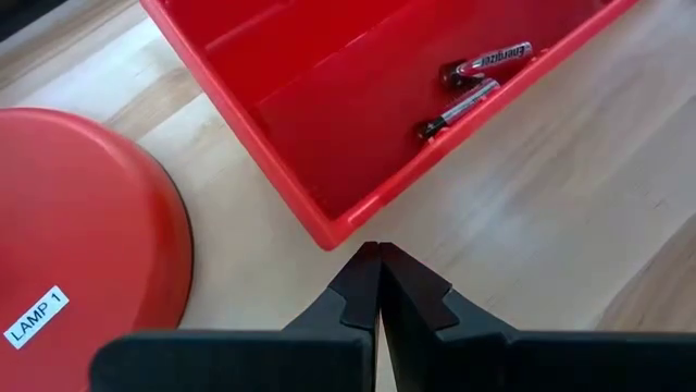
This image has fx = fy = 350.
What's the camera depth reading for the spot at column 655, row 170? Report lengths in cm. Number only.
20
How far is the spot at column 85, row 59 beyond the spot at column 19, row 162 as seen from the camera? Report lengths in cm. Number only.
4
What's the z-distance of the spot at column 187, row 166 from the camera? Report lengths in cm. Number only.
19
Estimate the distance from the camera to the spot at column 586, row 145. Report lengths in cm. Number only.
20
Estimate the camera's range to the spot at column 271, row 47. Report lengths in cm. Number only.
19
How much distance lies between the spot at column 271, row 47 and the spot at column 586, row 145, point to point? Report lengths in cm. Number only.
18
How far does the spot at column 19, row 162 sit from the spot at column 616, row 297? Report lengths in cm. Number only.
29
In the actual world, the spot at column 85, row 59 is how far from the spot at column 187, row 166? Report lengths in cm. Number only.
9
